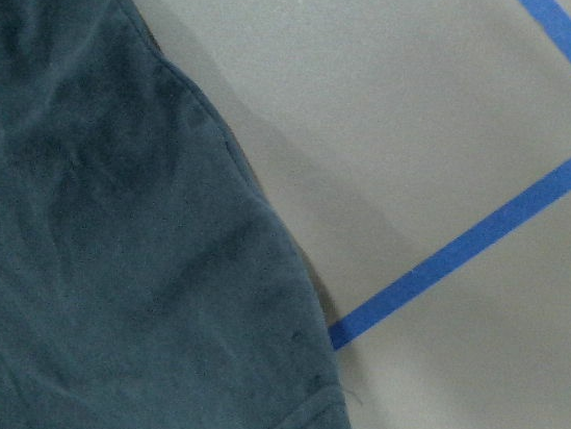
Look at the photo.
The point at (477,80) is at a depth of 19.0 centimeters.
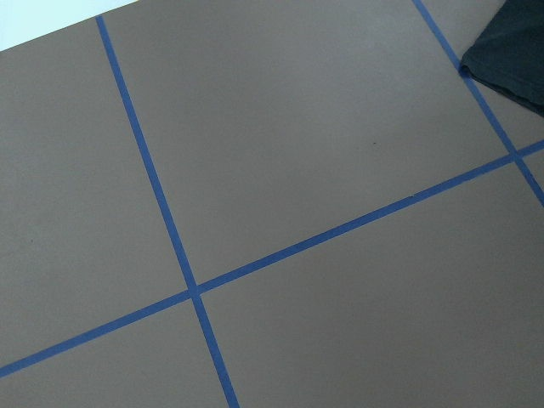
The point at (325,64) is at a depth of 50.4 centimeters.
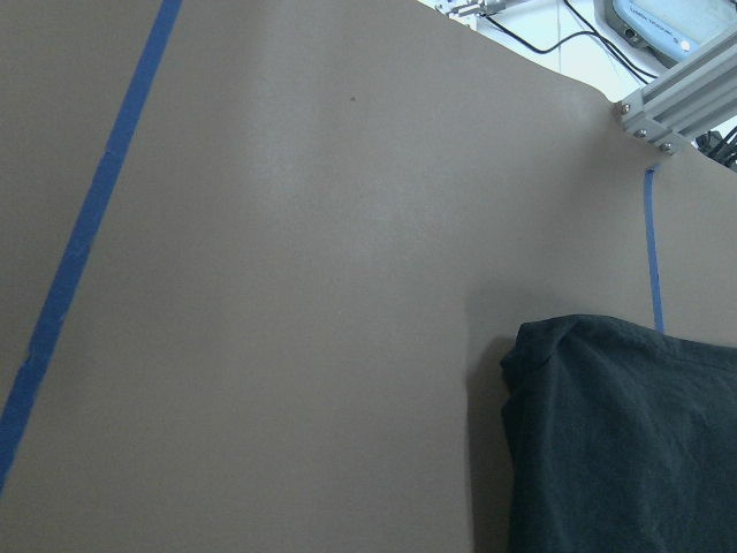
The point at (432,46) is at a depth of 40.5 centimeters.
